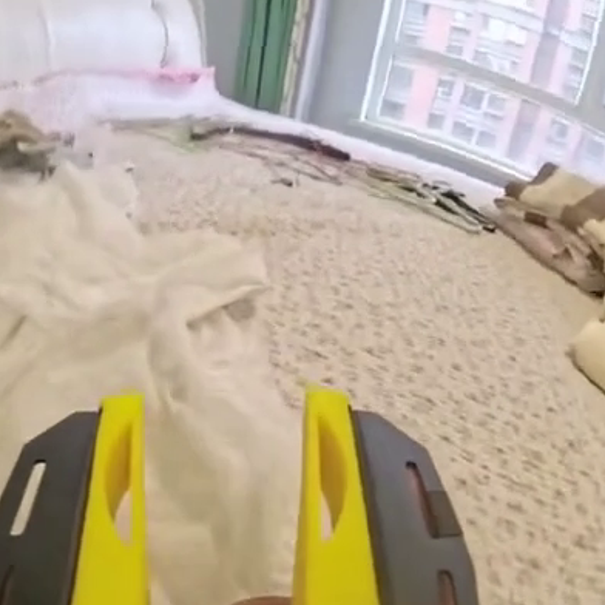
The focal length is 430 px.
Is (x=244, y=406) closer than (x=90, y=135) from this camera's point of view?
Yes

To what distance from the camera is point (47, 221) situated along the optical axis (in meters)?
0.493

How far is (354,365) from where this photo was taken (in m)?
0.476

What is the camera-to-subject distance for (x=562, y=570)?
0.952 ft

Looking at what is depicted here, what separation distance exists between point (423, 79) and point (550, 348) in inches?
111.12

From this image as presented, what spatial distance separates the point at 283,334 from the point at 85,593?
44.6cm

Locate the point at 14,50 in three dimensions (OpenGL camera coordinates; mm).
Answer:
(-925, 943, -1190)

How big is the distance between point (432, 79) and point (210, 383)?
317.6 cm

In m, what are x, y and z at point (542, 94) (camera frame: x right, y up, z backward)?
(1.677, 1.488, -2.699)

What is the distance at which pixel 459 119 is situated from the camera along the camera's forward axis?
2962 millimetres

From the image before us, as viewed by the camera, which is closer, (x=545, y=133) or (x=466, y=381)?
(x=466, y=381)

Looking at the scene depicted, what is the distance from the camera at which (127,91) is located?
1.687m

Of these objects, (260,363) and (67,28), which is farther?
(67,28)

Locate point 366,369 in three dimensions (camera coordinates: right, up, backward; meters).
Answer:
(0.071, -0.071, -0.472)

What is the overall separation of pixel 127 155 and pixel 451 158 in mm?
2336

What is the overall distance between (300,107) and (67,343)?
285.8cm

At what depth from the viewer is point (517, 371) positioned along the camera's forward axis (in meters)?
0.558

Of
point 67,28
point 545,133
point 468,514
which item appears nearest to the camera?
point 468,514

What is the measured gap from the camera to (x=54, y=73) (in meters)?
1.371

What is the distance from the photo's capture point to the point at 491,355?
1.891 feet

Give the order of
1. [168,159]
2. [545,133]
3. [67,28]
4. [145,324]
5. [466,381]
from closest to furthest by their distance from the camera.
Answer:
[145,324], [466,381], [168,159], [67,28], [545,133]

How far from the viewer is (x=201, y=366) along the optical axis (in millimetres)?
399

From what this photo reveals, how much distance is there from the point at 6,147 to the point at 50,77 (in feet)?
2.345
